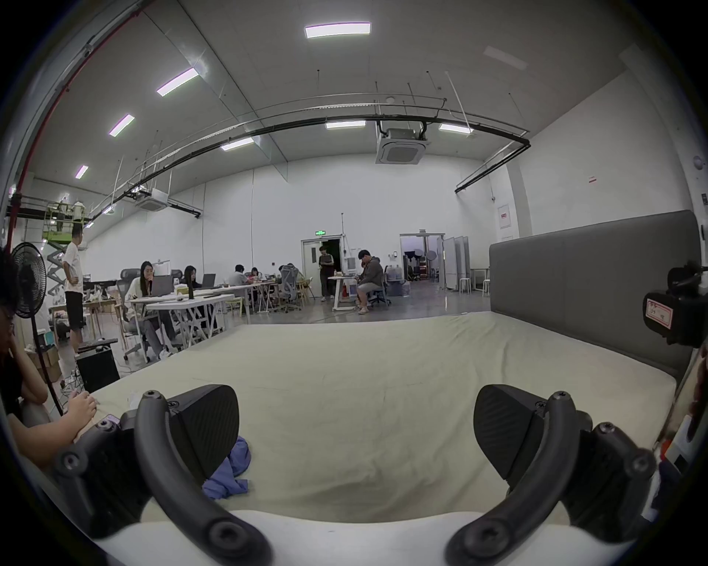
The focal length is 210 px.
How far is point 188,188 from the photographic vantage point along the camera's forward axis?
22.838ft

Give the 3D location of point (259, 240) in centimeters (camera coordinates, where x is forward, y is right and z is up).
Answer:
(712.0, -347.3, 160.8)

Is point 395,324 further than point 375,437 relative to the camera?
Yes

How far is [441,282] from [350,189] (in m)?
4.813

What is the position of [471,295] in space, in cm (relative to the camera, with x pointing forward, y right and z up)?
(548.6, 339.0, -34.6)

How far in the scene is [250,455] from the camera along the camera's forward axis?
1.000ft

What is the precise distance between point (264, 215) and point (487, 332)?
25.722ft

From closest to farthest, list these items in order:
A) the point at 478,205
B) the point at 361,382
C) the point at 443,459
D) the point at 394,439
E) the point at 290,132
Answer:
the point at 443,459 → the point at 394,439 → the point at 361,382 → the point at 290,132 → the point at 478,205

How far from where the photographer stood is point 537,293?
87.4 cm

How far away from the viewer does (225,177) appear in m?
6.962

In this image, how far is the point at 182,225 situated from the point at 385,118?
9107 millimetres

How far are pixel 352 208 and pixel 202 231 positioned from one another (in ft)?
20.478

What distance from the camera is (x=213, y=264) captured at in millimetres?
7143

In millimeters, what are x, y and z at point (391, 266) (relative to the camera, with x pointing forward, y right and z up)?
(6919, 1235, 574)

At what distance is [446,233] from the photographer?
281.43 inches

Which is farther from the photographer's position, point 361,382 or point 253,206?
point 253,206

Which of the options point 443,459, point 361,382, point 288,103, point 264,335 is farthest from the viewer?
point 288,103

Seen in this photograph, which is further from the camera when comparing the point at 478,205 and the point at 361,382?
the point at 478,205

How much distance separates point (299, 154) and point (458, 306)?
7.241 metres

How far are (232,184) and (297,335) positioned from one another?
853.9 cm

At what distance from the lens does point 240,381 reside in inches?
24.78

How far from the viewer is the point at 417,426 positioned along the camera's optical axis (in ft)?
1.299

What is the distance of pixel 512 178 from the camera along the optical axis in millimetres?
5723
